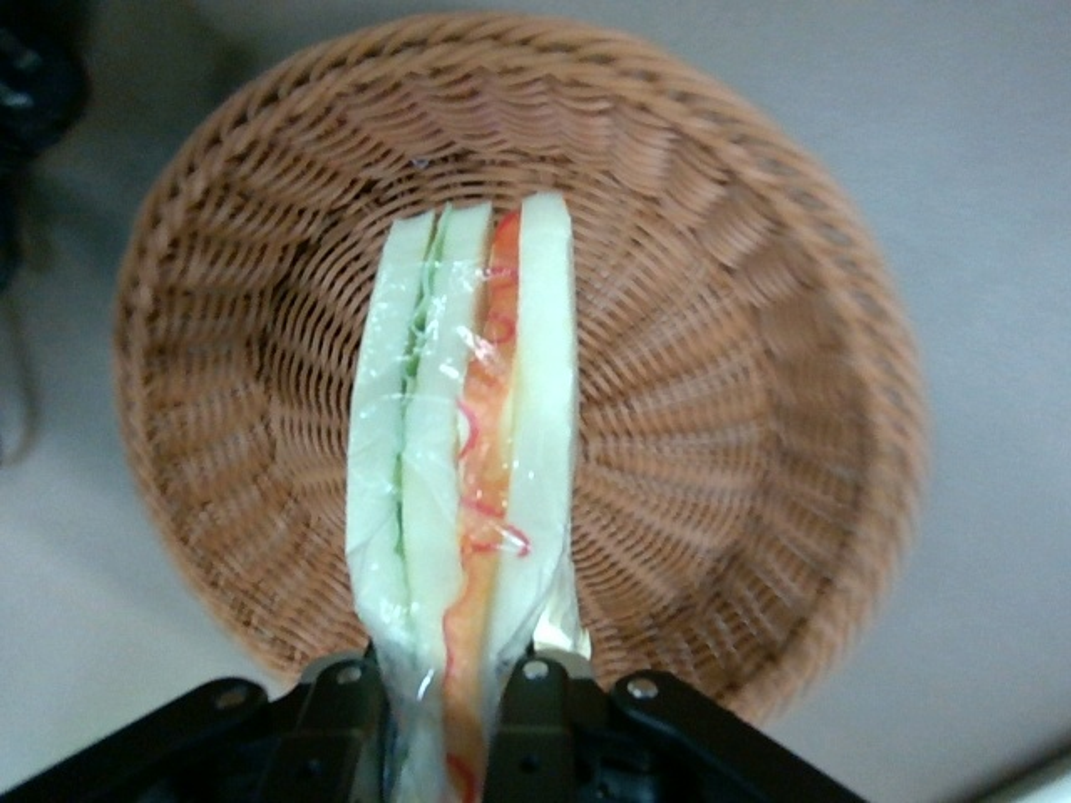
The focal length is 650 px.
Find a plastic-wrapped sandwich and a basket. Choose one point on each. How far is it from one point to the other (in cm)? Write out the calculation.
Plastic-wrapped sandwich: at (462, 425), depth ~ 13.5 cm
Basket: at (748, 469), depth ~ 25.6 cm
Gap in the image plane ~ 10.1 cm
Depth gap = 25.6 - 13.5 = 12.1 cm
Distance = sqrt(gap in the image plane**2 + depth gap**2) = sqrt(10.1**2 + 12.1**2) = 15.8 cm
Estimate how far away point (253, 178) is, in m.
0.22
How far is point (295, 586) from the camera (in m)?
0.30
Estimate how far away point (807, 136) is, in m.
0.22
